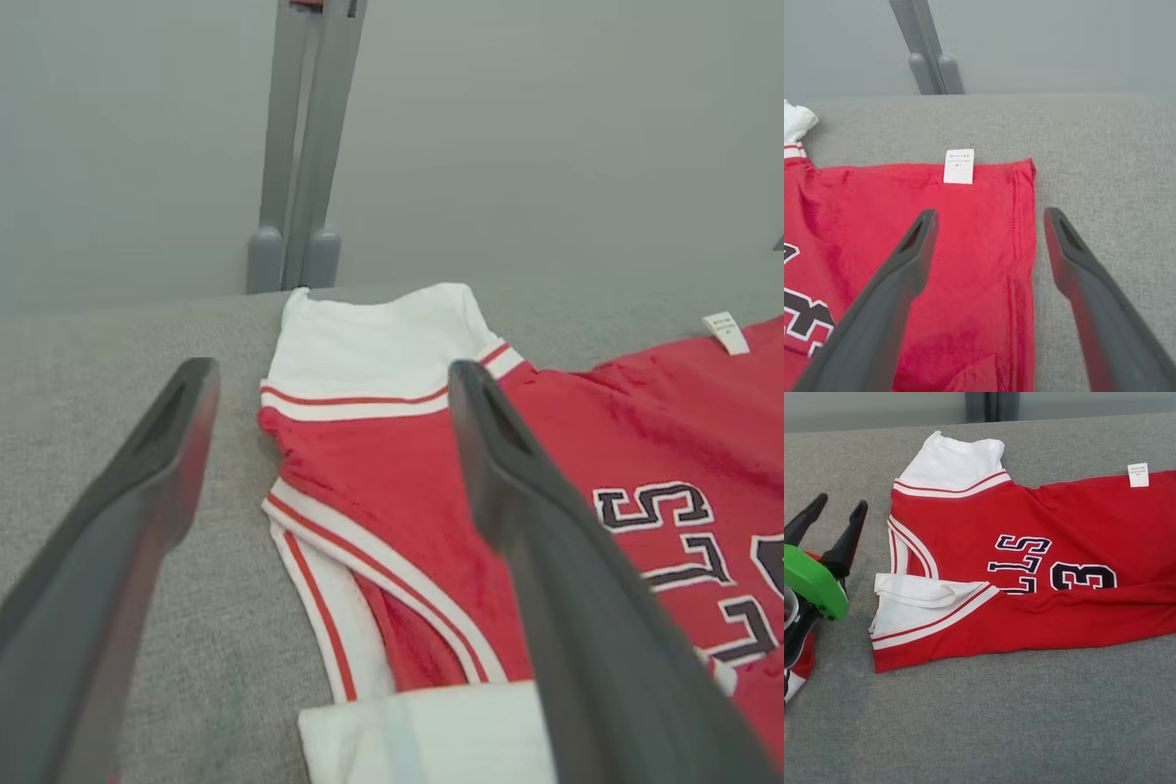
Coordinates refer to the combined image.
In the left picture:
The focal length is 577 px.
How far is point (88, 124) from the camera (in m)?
0.53
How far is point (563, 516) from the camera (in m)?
0.07
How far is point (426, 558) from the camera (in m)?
0.23
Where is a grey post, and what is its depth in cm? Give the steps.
Pixel: (309, 119)
Opposite edges: (269, 113), (344, 121)
Size in the image = sqrt((344 - 269)^2 + (121 - 113)^2) = 75 px
Actual size ≈ 7.9 cm
Distance from the camera = focal length * actual size / size in the image = 577 * 7.9 / 75 = 60.8 cm
